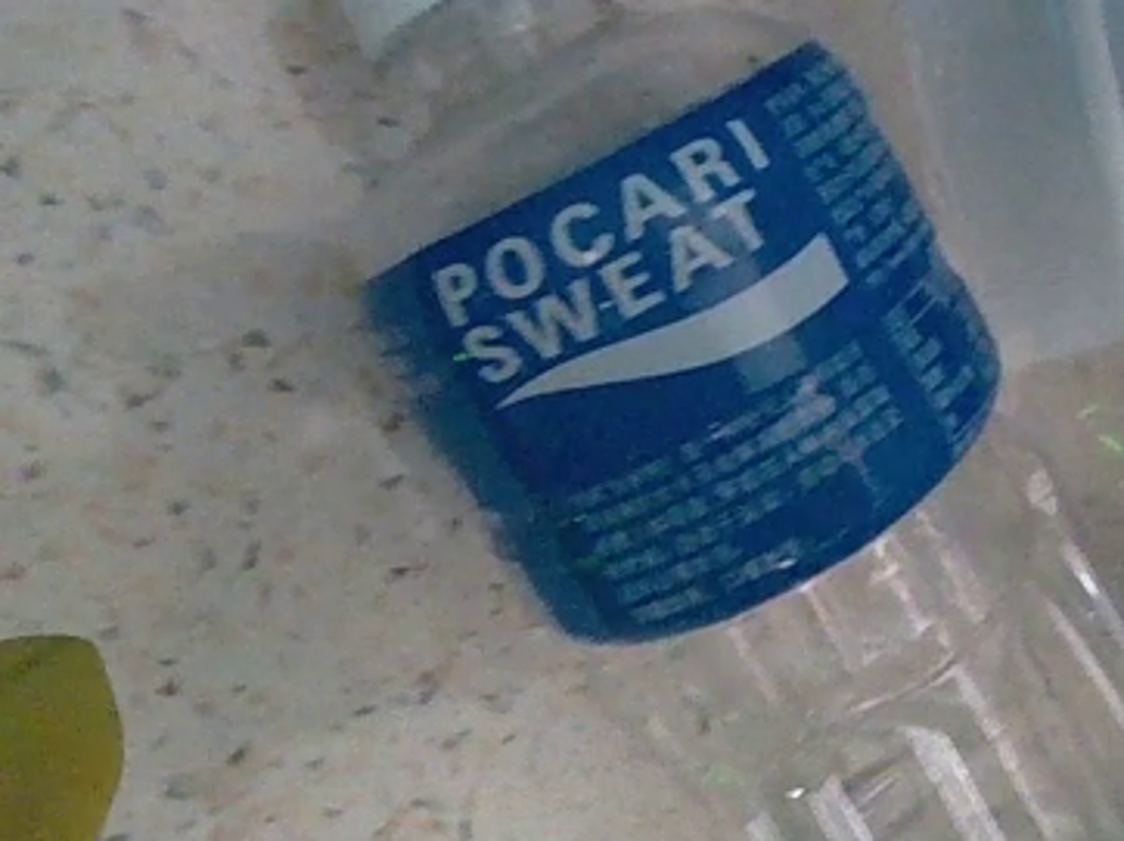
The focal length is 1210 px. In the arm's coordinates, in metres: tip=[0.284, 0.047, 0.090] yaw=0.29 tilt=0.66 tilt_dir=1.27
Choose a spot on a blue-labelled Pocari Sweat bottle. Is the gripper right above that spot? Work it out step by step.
Blue-labelled Pocari Sweat bottle: pixel (662, 339)
Where the gripper would land: (582, 617)
Gap right in the image ≈ 0.004 m
Gap up in the image ≈ 0.028 m
Image right, in the arm's axes = (cos(yaw), sin(yaw)) = (cos(0.29), sin(0.29)) = (0.958, 0.286)
Image up, in the arm's axes = (-sin(yaw), cos(yaw)) = (-0.286, 0.958)
Move = gap right · image right + gap up · image up = 0.004 · (0.958, 0.286) + 0.028 · (-0.286, 0.958) = (-0.004, 0.028) m
Goal = tip + move = (0.284, 0.047) + (-0.004, 0.028) = (0.280, 0.075) m
Length of the move = √((-0.004)² + 0.028²) = 0.028 m
Lined up (within 0.02 m)? 0.028 ≥ 0.02, so no
